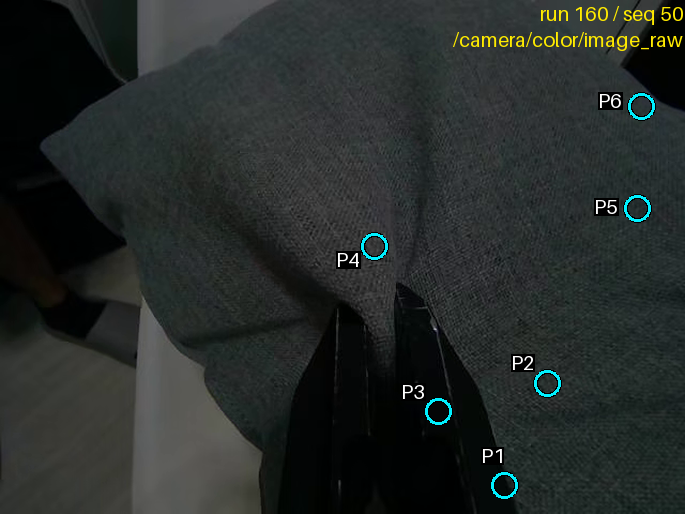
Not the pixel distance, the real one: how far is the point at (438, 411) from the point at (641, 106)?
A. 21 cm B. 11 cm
B
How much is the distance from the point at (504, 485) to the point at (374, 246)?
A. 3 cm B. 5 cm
B
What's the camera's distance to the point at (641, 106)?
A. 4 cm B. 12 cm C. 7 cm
B
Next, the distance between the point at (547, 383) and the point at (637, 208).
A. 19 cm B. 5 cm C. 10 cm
B
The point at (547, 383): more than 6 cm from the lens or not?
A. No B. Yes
B
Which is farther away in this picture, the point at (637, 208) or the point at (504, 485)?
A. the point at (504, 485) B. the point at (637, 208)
B
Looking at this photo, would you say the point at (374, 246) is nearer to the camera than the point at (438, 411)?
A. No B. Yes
A
